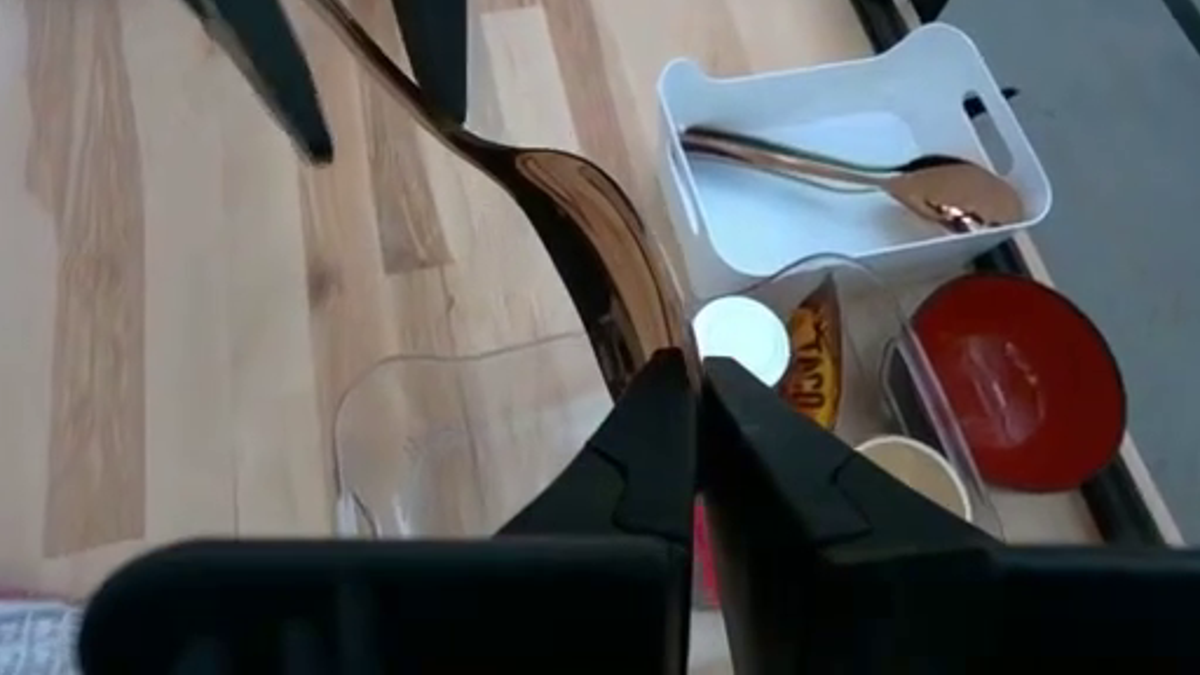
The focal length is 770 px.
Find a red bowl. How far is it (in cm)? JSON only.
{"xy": [1013, 371], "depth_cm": 41.1}
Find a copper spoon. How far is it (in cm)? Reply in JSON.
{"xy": [580, 242], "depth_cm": 12.4}
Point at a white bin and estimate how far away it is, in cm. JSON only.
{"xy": [840, 160], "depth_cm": 45.7}
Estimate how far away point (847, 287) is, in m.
0.39
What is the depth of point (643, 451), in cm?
7.4
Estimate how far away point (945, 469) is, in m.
0.31
